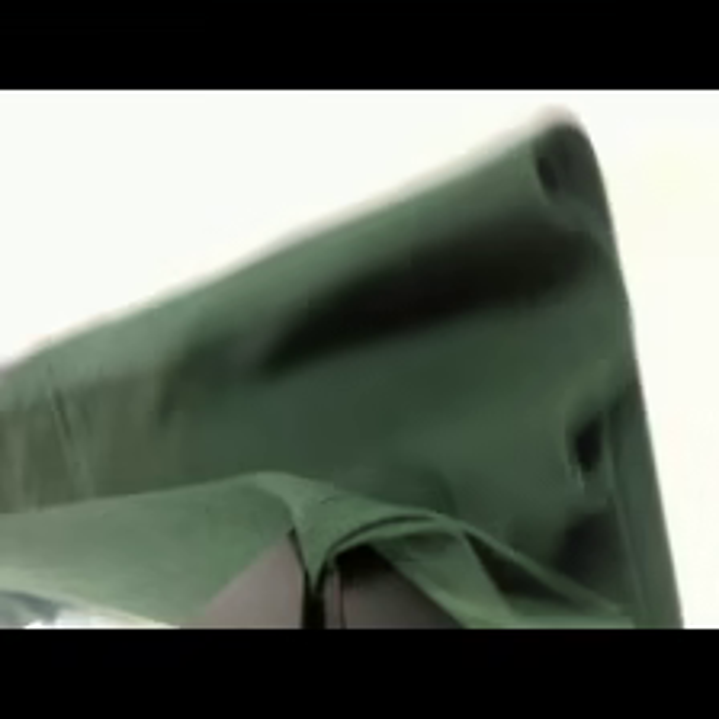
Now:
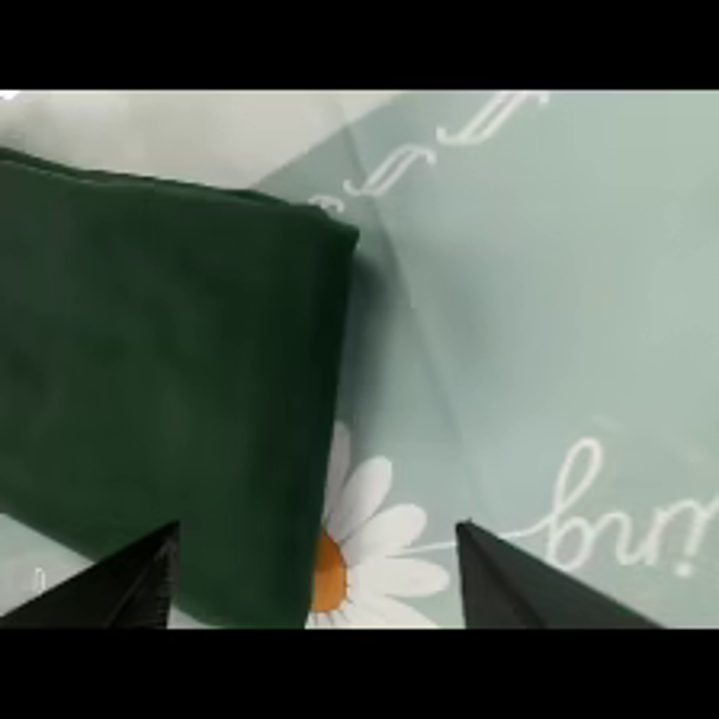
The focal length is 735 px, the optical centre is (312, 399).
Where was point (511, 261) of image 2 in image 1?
out of view
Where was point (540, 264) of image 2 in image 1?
out of view
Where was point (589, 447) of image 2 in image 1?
out of view
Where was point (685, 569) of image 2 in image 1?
out of view
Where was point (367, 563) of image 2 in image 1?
out of view
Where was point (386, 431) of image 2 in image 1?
out of view
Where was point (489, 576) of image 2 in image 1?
on the gripper
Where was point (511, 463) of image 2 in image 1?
out of view
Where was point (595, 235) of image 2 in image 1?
out of view
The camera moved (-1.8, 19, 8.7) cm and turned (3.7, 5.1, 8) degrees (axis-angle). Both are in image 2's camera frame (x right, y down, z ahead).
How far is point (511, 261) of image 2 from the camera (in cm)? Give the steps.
Match in image 1: out of view, so can't triangulate
Depth by eye ~ 21.2 cm
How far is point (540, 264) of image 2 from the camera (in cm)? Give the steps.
Match in image 1: out of view, so can't triangulate
Depth by eye ~ 20.7 cm
